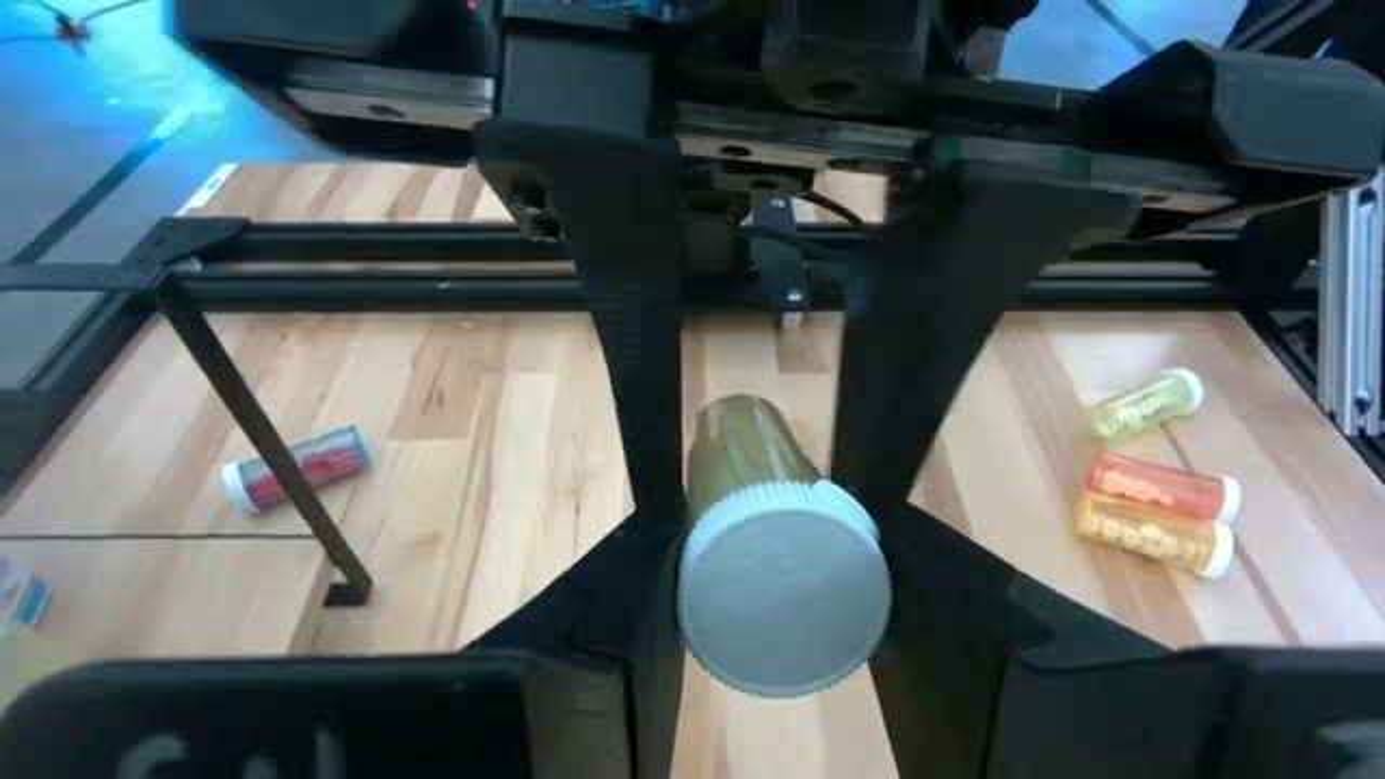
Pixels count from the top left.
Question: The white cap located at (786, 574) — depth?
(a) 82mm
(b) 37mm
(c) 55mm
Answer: a

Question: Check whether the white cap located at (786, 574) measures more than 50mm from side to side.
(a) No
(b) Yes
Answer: a

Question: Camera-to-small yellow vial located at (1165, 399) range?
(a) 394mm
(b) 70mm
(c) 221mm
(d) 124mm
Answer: a

